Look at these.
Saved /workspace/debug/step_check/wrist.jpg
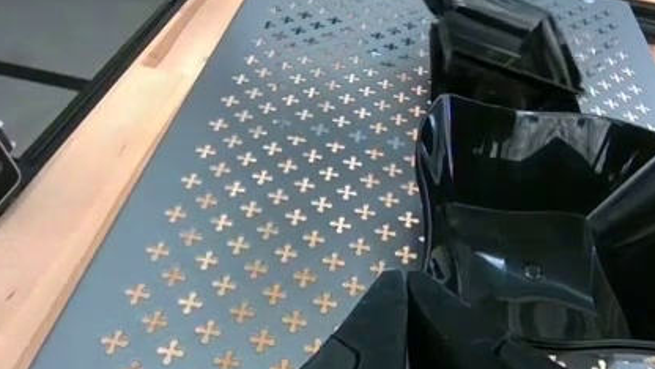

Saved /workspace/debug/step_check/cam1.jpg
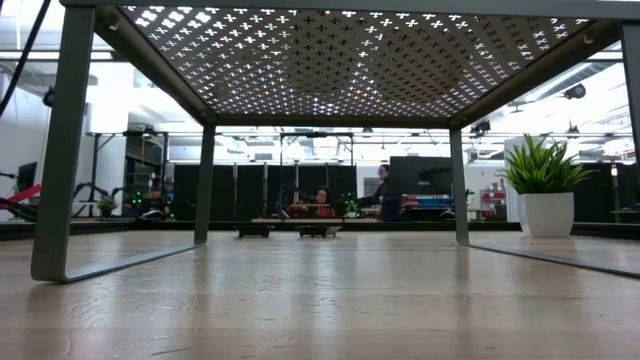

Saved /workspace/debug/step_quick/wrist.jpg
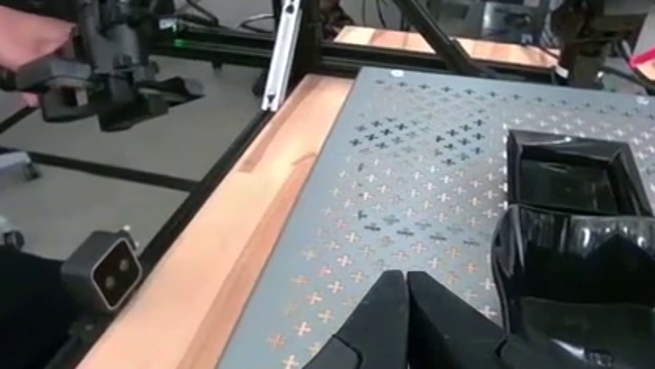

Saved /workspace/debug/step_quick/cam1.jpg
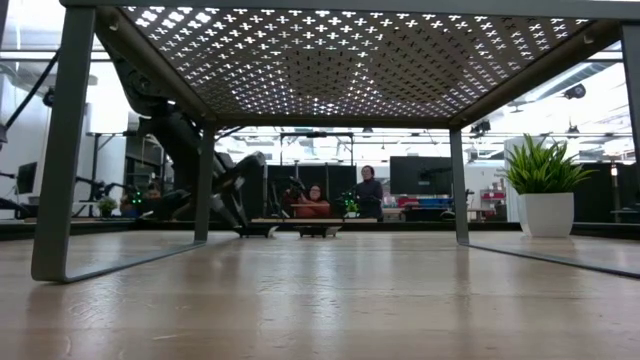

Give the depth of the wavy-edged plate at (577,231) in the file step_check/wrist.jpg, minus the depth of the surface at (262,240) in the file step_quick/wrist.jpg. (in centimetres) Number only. -29.2
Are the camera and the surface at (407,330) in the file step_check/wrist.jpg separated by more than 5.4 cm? Yes
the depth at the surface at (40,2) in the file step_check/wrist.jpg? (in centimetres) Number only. 216.5
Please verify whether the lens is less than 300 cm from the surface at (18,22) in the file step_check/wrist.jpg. Yes
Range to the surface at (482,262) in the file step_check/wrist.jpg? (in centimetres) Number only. 16.0
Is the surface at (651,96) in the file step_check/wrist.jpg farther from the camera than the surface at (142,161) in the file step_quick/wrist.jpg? No
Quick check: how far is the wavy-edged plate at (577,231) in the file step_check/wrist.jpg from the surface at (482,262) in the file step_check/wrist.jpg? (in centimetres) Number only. 3.9
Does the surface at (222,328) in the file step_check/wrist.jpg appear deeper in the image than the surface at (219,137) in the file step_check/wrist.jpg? No
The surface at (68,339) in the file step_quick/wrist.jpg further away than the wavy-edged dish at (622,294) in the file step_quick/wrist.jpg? Yes
